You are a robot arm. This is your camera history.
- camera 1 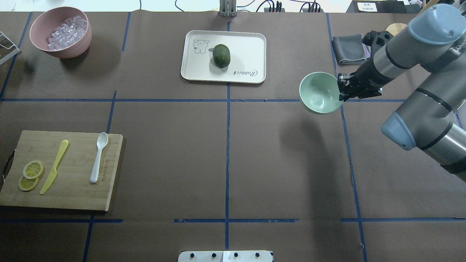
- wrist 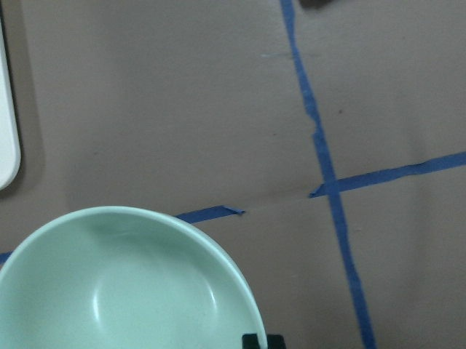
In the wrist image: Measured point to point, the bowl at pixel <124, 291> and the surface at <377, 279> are 0.189 meters apart.
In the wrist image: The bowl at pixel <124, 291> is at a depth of 0.196 meters.
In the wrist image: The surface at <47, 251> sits 0.180 meters from the camera.
